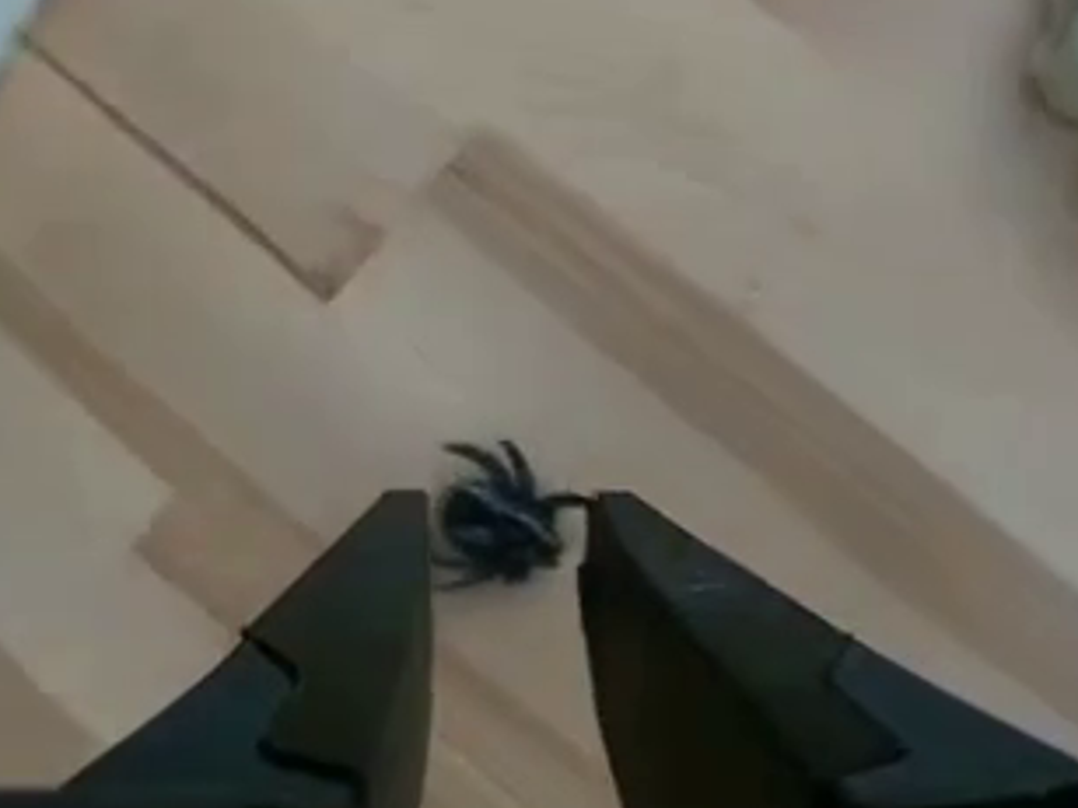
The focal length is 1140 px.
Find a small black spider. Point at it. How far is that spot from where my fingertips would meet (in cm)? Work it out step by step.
Where the fingertips would meet: at (534, 556), depth ≈ 10.9 cm
Small black spider: at (505, 512), depth ≈ 19.5 cm
Ahead = object depth − fingertip depth = 19.5 − 10.9 = 8.6 cm
Right of the fingertips ≈ 0.3 cm
Down from the fingertips ≈ 0.7 cm
Distance = √(ahead² + right² + down²) = √(8.6² + 0.3² + 0.7²) = 8.6 cm
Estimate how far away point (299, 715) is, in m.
0.065
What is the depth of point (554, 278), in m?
0.198
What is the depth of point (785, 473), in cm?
18.9
